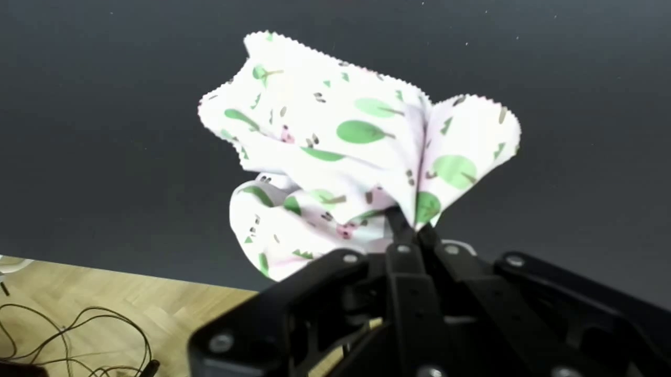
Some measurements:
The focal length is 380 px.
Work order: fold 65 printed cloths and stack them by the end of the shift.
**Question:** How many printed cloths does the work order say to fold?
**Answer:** 65 cloths

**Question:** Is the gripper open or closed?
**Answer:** The gripper is closed, pinching the fabric.

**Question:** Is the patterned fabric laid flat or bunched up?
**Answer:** Bunched up and crumpled

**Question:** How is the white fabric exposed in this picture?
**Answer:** Very bright, a bit overexposed

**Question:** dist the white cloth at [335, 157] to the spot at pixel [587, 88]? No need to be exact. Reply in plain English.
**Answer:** Close to 34 cm.

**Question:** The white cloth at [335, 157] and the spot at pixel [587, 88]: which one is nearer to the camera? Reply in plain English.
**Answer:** The white cloth at [335, 157] is closest.

